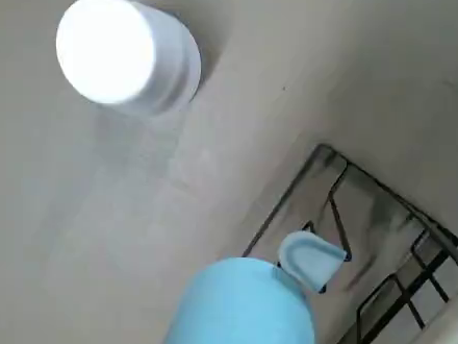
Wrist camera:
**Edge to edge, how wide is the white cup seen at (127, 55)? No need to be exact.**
Best guess: 6 cm.

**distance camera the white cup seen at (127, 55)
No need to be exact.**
That's 22 cm.

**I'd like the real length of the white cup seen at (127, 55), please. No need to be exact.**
Around 10 cm long.

